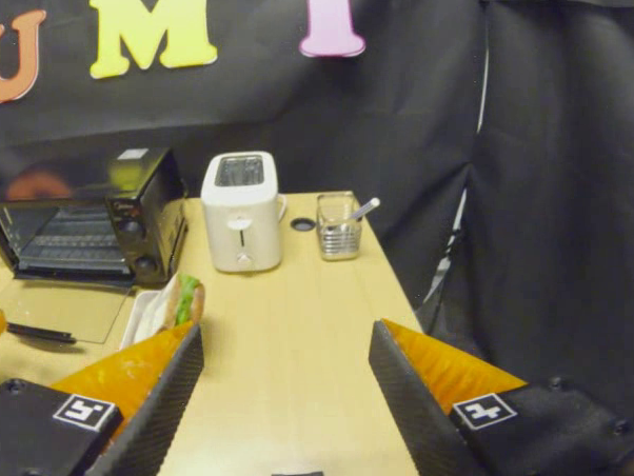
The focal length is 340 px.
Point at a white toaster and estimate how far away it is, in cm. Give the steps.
Position in the image: (240, 191)
Endpoints: (204, 218), (284, 205)
Size in pixels = √((284 - 204)² + (218 - 205)²) = 81 px
Actual size ≈ 13.3 cm
Distance from the camera = focal length × actual size / size in pixels = 340 × 13.3 / 81 = 55.8 cm
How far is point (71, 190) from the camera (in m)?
0.49
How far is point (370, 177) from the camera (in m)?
0.94
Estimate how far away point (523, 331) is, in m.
0.66
